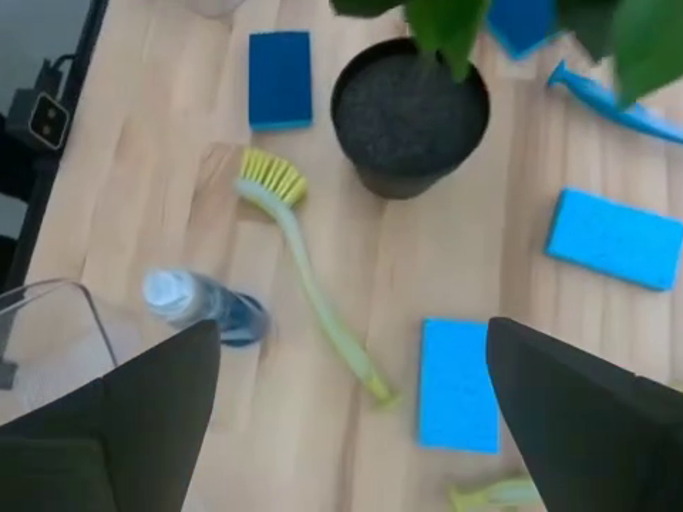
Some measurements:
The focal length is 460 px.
The blue sponge @ <616, 239> — real length?
A: 10.6 centimetres B: 19.1 centimetres
A
What is the distance between the yellow-green dish brush @ <271, 184> and the small blue bottle @ <185, 297>, measured point to point?
A: 18.2 centimetres B: 11.7 centimetres C: 7.5 centimetres D: 4.8 centimetres
A
